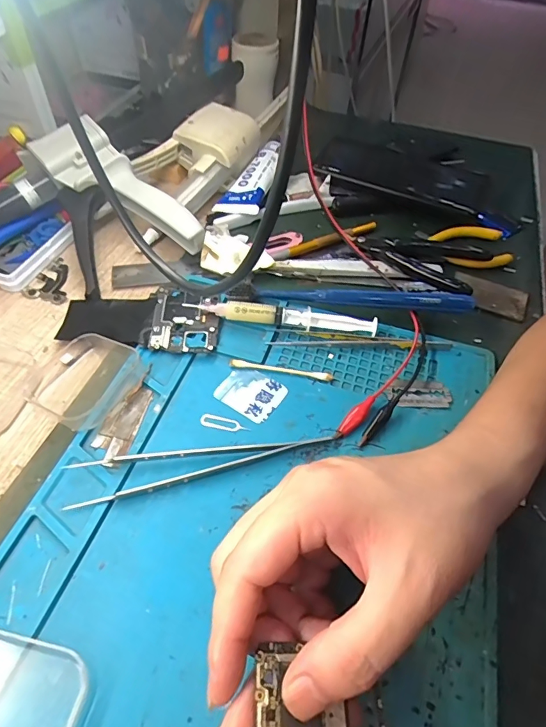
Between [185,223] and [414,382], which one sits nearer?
[414,382]

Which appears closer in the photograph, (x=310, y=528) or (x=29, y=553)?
(x=310, y=528)

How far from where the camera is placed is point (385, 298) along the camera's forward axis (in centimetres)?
33.7

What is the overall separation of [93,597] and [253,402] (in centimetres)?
14.0

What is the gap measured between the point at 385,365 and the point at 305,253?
0.453 feet

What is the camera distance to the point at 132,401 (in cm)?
29.0

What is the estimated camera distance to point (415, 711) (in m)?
0.197

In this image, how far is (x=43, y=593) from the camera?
0.220 meters

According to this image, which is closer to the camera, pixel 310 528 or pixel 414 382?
pixel 310 528

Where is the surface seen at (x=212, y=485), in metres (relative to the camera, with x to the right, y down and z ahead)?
(-0.035, 0.071, 0.259)

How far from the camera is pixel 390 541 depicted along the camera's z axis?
16.4cm

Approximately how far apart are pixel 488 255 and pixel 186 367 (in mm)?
265

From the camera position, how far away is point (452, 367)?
1.047 feet

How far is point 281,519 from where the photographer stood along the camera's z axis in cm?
17.1

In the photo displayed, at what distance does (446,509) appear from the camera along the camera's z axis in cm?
17.1

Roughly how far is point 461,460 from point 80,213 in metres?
0.336

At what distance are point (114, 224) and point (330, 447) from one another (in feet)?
0.965

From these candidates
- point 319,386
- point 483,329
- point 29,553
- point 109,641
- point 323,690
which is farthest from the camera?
point 483,329

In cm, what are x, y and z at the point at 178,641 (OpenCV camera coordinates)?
(-4.4, 13.1, 21.0)

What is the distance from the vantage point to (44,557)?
0.231 metres

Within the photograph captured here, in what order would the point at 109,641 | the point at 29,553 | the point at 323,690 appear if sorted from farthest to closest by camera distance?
the point at 29,553
the point at 109,641
the point at 323,690

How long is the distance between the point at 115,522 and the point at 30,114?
16.41 inches

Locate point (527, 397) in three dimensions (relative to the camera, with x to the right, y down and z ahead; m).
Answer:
(0.126, 0.017, 0.221)
